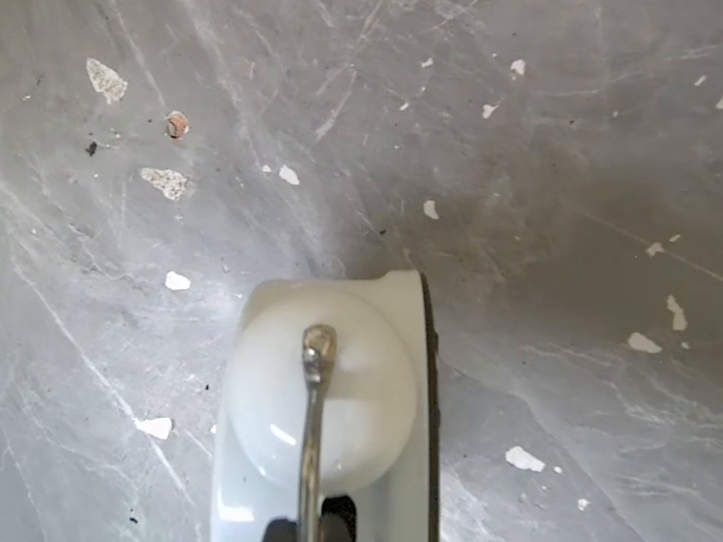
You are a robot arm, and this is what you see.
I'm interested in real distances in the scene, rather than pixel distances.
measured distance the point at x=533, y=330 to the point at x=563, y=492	51 millimeters
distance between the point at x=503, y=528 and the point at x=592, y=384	55 millimeters
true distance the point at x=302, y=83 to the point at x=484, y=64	66 millimeters
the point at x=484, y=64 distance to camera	208 millimeters
